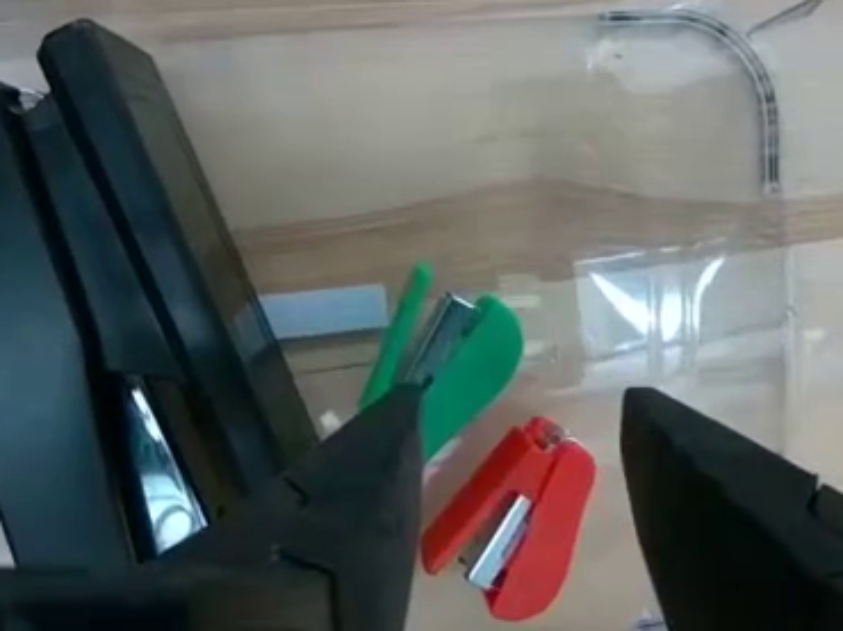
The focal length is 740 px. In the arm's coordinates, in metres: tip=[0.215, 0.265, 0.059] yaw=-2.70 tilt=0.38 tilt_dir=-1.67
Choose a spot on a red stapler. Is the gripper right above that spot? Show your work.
Red stapler: pixel (506, 527)
Spot straight below the gripper: (475, 398)
Error right in the image ≈ 0.008 m
Error up in the image ≈ -0.028 m
Image right, in the arm's axes = (cos(yaw), sin(yaw)) = (cos(-2.70), sin(-2.70)) = (-0.904, -0.427)
Image up, in the arm's axes = (-sin(yaw), cos(yaw)) = (0.427, -0.904)
Move = error right × image right + error up × image up = 0.008 × (-0.904, -0.427) + (-0.028) × (0.427, -0.904) = (-0.019, 0.022) m
New position = tip + move = (0.215, 0.265) + (-0.019, 0.022) = (0.196, 0.287) m
Distance to move = √((-0.019)² + 0.022²) = 0.029 m
Lined up (within 0.02 m)? 0.029 ≥ 0.02, so no
